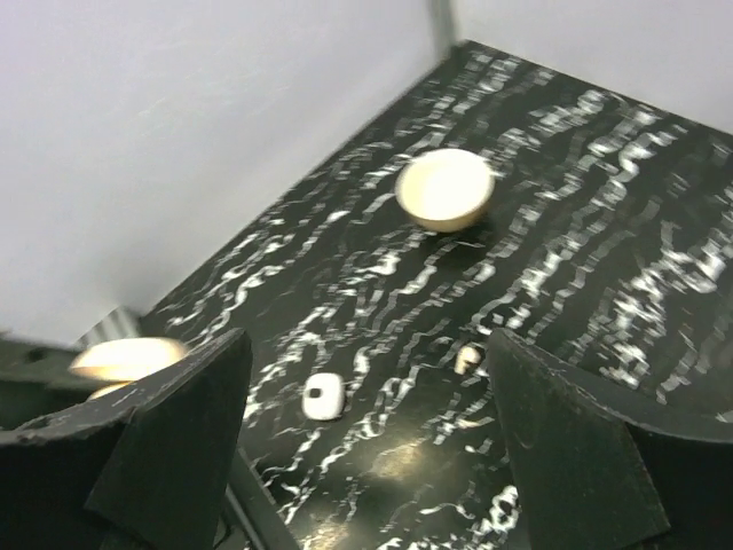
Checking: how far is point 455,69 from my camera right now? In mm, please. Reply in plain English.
Along the camera's viewing axis, point 455,69 is 765 mm out.
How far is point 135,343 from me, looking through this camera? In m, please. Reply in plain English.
The camera is separated from point 135,343 by 0.191 m.
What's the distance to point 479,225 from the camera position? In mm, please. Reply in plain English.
Point 479,225 is at a depth of 594 mm.
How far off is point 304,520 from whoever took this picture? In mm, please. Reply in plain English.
From where the picture was taken, point 304,520 is about 475 mm away.
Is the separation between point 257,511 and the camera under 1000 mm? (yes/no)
yes
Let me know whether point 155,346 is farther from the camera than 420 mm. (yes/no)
no
